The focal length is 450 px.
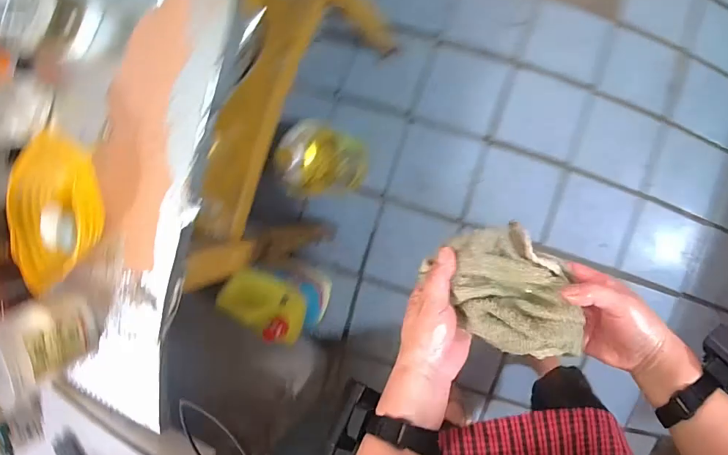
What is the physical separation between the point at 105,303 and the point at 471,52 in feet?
3.28

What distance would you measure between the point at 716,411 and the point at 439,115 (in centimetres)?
98.0

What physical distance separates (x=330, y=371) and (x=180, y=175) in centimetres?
88.1

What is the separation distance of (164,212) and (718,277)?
4.233ft

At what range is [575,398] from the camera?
73.4 cm

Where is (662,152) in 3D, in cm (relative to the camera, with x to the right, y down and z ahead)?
(74.9, -21.6, 96.6)

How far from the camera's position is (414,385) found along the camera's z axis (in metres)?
0.39

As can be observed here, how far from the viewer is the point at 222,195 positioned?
67.0 cm

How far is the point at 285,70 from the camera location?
0.64 metres

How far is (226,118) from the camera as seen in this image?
0.66 m

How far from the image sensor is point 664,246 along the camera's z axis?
1.00 metres

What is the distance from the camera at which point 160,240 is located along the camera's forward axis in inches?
19.31

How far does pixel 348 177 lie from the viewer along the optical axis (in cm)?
111.1

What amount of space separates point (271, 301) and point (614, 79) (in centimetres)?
100.3

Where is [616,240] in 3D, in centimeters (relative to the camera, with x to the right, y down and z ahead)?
(63.8, 2.5, 101.9)

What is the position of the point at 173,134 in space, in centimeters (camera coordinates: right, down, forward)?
(-22.4, -10.7, 47.7)

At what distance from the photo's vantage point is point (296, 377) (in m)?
1.02
